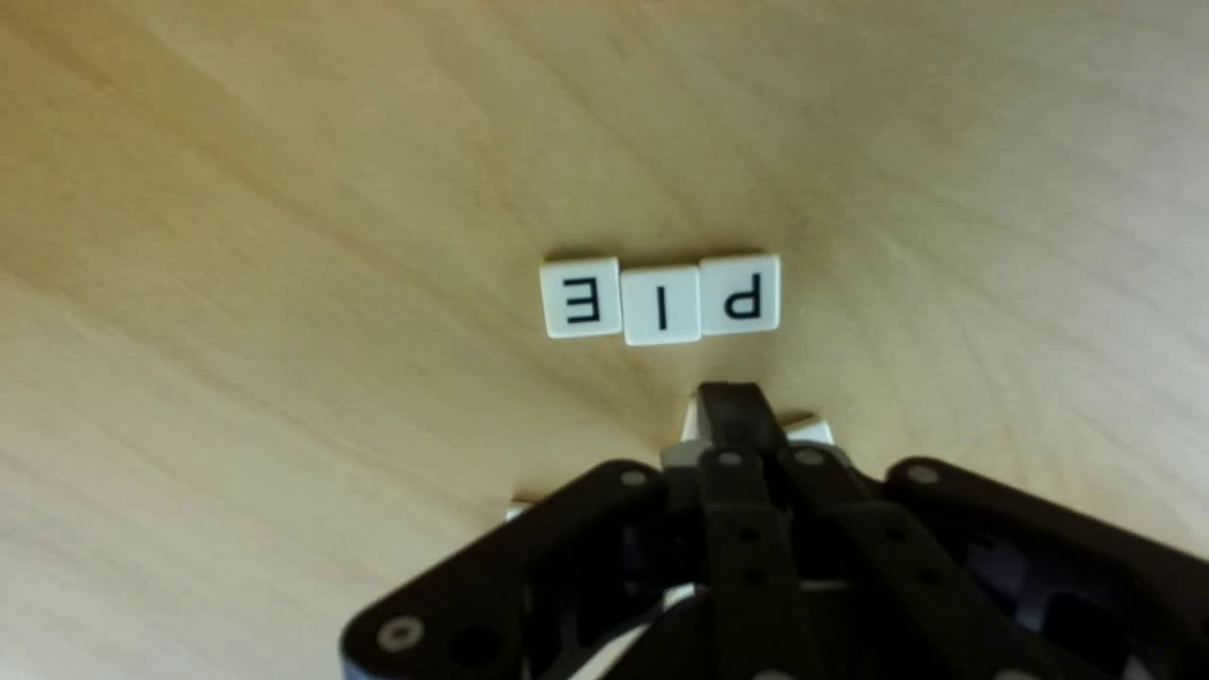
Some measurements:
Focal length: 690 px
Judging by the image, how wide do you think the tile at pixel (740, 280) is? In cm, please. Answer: about 2 centimetres
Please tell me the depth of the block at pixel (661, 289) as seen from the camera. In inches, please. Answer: about 6 inches
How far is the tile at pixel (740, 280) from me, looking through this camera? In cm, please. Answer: about 16 centimetres
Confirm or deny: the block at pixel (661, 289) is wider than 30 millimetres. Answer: nope
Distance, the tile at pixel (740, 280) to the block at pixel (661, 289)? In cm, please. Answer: about 2 centimetres
